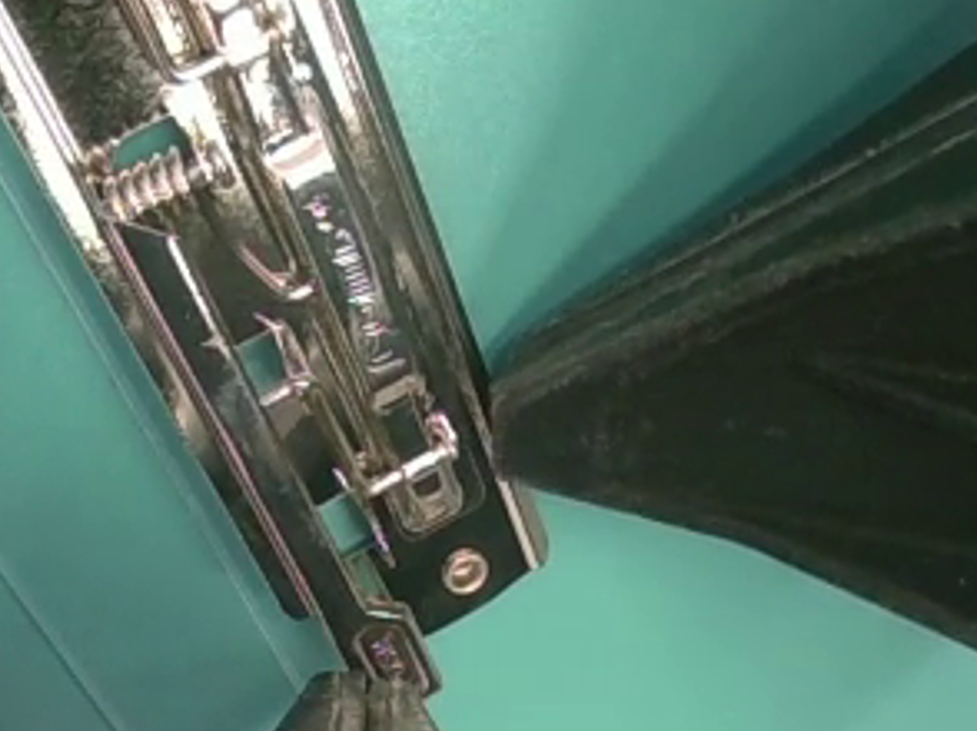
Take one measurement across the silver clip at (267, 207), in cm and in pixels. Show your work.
Real size ≈ 3.2 cm
Edge pixels: (94, 272), (403, 158)
Size in the image = √((403 − 94)² + (272 − 158)²) = 329 px
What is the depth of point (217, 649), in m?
0.154
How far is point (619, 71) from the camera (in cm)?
13.4
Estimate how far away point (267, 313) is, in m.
0.132
